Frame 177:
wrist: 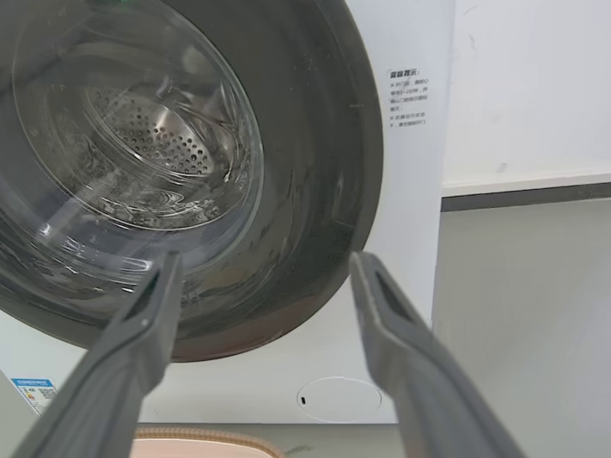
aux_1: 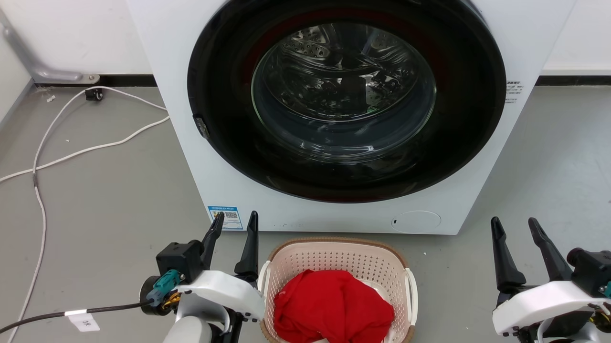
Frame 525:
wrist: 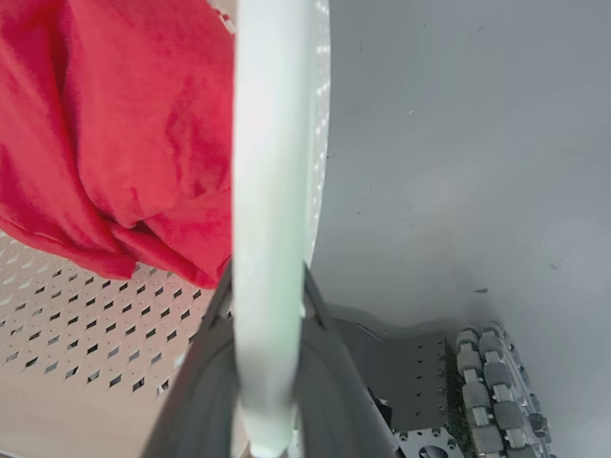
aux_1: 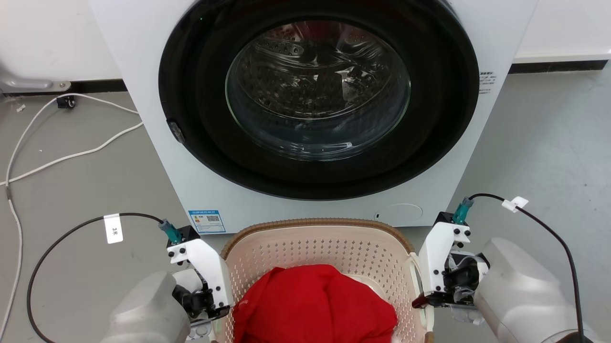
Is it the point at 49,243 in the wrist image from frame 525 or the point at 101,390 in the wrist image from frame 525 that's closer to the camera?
point at 101,390 in the wrist image from frame 525
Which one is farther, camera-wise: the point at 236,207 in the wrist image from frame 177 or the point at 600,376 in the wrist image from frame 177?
point at 600,376 in the wrist image from frame 177
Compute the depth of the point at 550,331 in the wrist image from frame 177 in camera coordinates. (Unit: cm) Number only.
79.4
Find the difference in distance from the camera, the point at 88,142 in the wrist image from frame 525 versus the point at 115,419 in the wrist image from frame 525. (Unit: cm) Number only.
4.1
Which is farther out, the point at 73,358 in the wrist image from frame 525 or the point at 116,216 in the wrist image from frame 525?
point at 116,216 in the wrist image from frame 525
